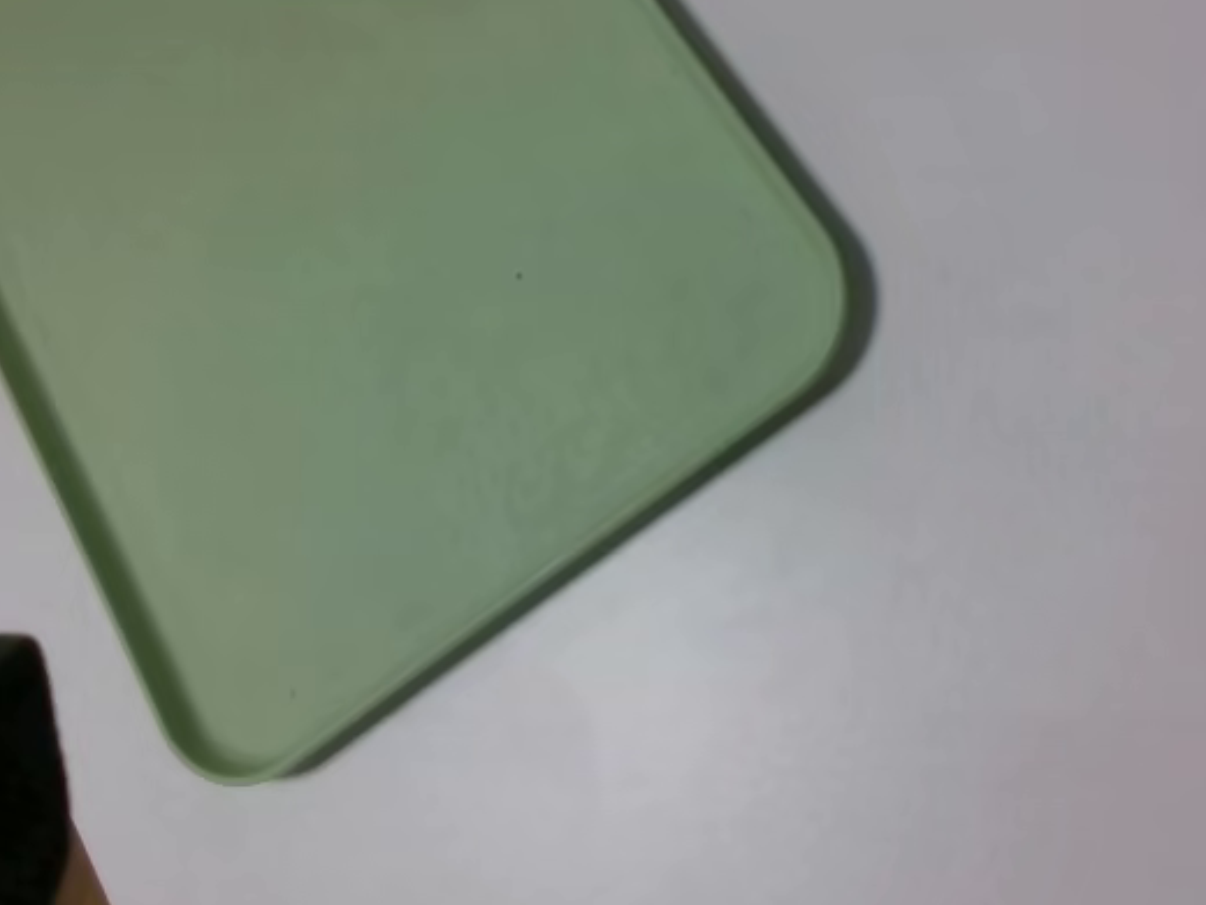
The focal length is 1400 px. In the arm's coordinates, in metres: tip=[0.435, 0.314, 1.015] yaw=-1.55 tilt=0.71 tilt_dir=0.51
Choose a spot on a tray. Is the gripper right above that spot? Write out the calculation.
Tray: pixel (298, 277)
Going straight down, the gripper lands at: (991, 698)
Offset right in the picture ≈ -0.217 m
Offset up in the picture ≈ 0.140 m
Picture right, in the arm's axes = (cos(yaw), sin(yaw)) = (cos(-1.55), sin(-1.55)) = (0.021, -1.000)
Picture up, in the arm's axes = (-sin(yaw), cos(yaw)) = (1.000, 0.021)
Move = offset right * picture right + offset up * picture up = -0.217 * (0.021, -1.000) + 0.140 * (1.000, 0.021) = (0.135, 0.220) m
Goal = tip + move = (0.435, 0.314) + (0.135, 0.220) = (0.570, 0.534) m
Length of the move = sqrt(0.135^2 + 0.220^2) = 0.258 m
Lined up (within 0.02 m)? 0.258 >= 0.02, so no
